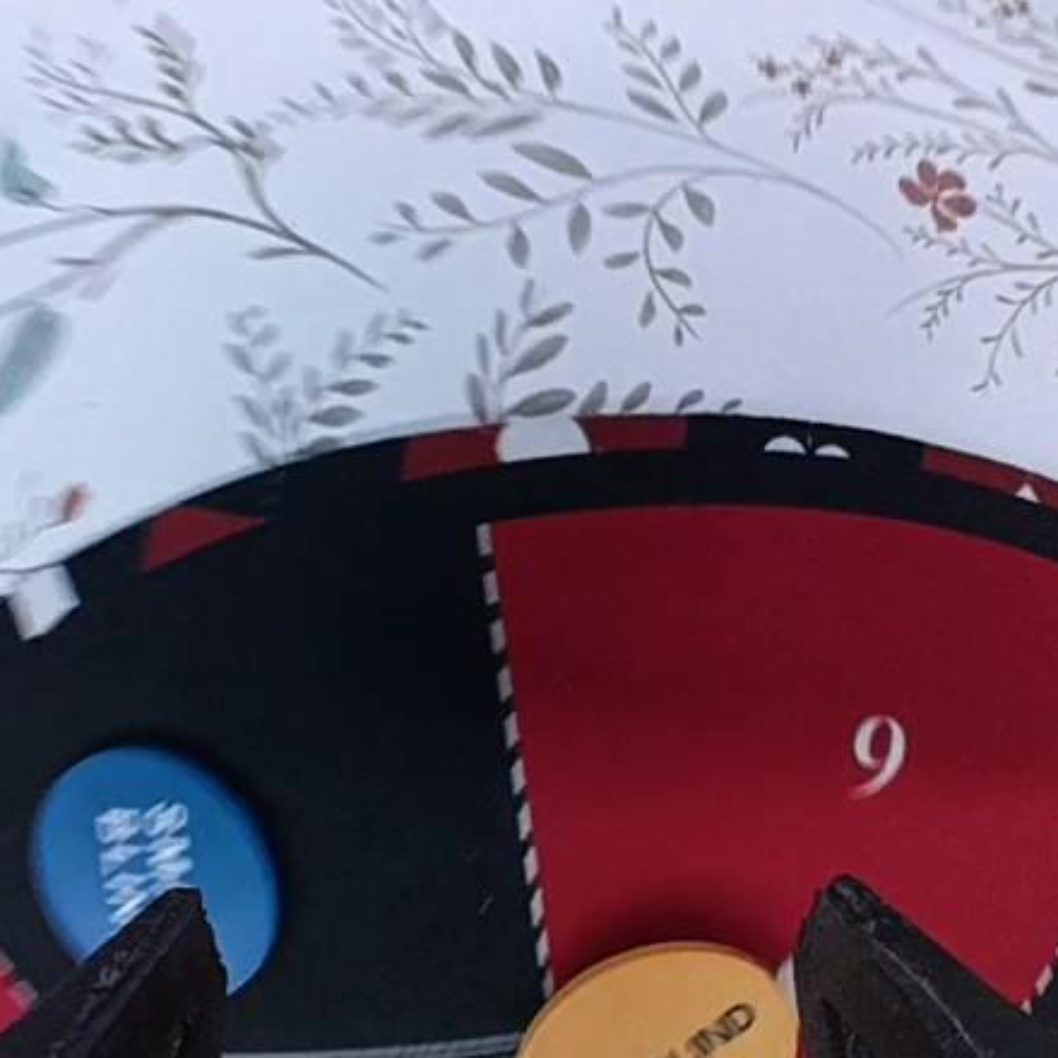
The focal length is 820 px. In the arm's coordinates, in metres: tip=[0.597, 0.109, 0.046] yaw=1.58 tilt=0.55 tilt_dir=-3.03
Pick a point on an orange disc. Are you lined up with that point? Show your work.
Orange disc: pixel (669, 1018)
Going straight down, the gripper lands at: (520, 860)
Error right in the picture ≈ 0.024 m
Error up in the picture ≈ -0.026 m
Picture right, in the arm's axes = (cos(yaw), sin(yaw)) = (cos(1.58), sin(1.58)) = (-0.009, 1.000)
Picture up, in the arm's axes = (-sin(yaw), cos(yaw)) = (-1.000, -0.009)
Move = error right × picture right + error up × picture up = 0.024 × (-0.009, 1.000) + (-0.026) × (-1.000, -0.009) = (0.026, 0.024) m
Goal = tip + move = (0.597, 0.109) + (0.026, 0.024) = (0.623, 0.133) m
Length of the move = √(0.026² + 0.024²) = 0.035 m
Lined up (within 0.02 m)? 0.035 ≥ 0.02, so no
